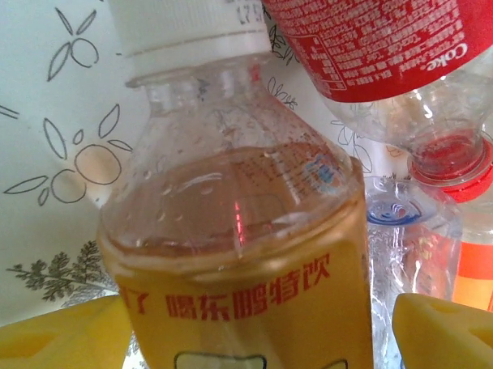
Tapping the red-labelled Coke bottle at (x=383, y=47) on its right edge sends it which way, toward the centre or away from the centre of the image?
toward the centre

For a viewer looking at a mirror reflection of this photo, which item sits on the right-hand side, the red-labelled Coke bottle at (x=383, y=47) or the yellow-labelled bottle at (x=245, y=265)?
the yellow-labelled bottle

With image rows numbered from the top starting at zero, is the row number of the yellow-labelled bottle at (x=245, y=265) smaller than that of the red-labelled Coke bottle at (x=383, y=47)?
no

